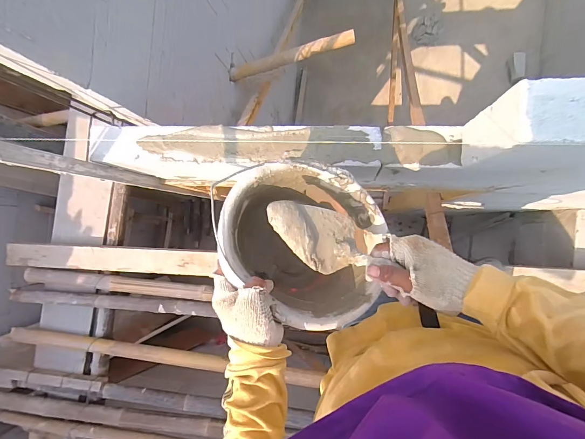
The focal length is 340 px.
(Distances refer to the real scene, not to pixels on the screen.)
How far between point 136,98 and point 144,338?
1.89 metres

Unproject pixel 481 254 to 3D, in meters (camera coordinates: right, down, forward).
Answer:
(1.190, 0.219, 2.120)

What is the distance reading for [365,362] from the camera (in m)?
0.38

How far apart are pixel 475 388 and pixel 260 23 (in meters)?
1.93

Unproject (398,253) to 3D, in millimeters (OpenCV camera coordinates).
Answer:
(132, 42, 420)

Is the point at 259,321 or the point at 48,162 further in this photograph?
the point at 48,162

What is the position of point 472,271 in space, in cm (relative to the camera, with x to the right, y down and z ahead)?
(20.6, 6.0, 38.5)

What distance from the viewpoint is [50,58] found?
597 millimetres

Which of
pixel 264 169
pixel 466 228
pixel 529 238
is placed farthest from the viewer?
pixel 466 228

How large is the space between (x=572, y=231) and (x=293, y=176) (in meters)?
1.36

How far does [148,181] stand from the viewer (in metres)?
0.87

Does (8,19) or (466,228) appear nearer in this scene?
(8,19)

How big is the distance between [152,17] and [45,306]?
128.6 cm

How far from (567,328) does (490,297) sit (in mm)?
66

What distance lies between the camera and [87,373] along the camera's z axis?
146.0 cm

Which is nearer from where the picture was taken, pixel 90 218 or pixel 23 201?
pixel 90 218

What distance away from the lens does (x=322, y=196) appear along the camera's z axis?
584mm

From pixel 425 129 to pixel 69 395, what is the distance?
172.4cm

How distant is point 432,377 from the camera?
10.77 inches

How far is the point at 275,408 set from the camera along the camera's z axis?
0.40m

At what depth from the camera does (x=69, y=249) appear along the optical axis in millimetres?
1431

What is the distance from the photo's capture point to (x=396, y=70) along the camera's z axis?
2.58 meters

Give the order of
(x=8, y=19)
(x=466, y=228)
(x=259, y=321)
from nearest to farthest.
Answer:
(x=259, y=321) → (x=8, y=19) → (x=466, y=228)
